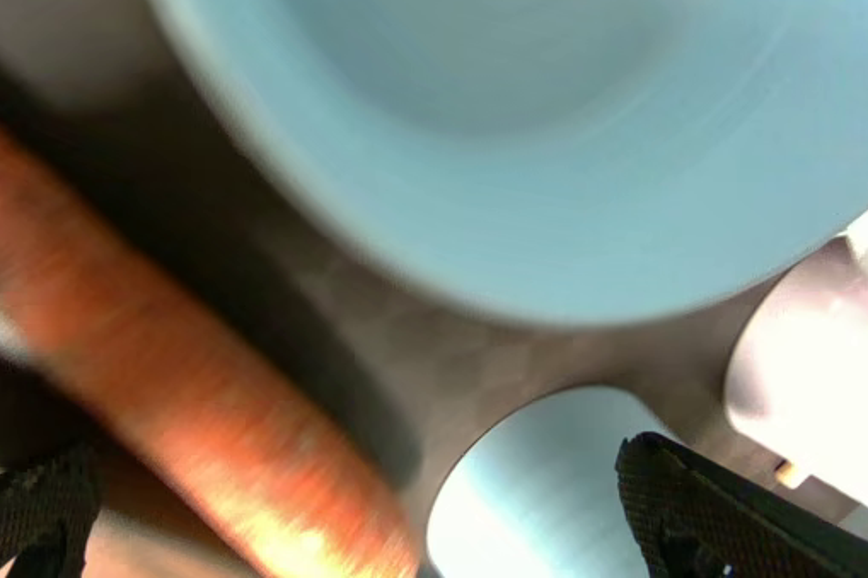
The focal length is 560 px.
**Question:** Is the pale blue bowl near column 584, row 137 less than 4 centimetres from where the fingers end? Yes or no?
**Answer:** No.

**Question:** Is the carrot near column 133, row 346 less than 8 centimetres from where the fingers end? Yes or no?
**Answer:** Yes.

